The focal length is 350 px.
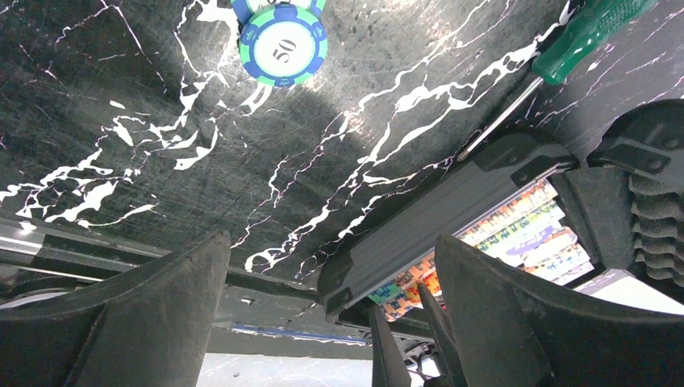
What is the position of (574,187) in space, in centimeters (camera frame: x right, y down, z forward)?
(16.7, -0.7, 24.1)

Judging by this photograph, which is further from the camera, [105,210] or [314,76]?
[105,210]

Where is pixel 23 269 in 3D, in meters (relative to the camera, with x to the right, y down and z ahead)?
(-0.194, 0.045, 0.214)

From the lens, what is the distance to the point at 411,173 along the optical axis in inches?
10.04

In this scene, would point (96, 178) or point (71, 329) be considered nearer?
point (71, 329)

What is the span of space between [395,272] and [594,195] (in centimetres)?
14.7

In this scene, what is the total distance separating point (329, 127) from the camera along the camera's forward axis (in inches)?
8.00

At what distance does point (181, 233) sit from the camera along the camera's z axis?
0.232 metres

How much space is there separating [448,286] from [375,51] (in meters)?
0.118

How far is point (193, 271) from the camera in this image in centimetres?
11.3

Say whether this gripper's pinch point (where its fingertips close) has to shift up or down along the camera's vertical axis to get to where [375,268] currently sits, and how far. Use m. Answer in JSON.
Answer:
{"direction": "down", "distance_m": 0.036}

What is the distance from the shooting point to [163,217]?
21.7 cm

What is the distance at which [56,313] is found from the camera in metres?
0.060

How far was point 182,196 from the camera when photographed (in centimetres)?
20.9

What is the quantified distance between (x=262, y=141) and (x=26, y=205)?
128 millimetres

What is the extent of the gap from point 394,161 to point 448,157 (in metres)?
0.044

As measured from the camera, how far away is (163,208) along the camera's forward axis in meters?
0.211

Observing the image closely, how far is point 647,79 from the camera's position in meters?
0.254

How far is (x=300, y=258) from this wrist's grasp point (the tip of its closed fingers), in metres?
0.152

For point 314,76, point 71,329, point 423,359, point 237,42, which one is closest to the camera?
point 71,329

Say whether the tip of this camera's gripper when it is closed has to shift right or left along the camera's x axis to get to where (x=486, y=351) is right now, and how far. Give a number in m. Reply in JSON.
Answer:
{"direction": "right", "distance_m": 0.045}

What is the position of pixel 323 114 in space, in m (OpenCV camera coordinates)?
(-0.007, -0.046, 0.195)

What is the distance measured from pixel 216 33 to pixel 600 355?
16.3 cm

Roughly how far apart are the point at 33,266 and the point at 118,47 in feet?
0.534

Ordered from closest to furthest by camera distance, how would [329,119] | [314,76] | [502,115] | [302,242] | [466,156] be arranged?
[314,76] < [329,119] < [502,115] < [466,156] < [302,242]

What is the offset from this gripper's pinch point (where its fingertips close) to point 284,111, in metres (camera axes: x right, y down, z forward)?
(-0.025, -0.063, 0.037)

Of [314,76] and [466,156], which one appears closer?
[314,76]
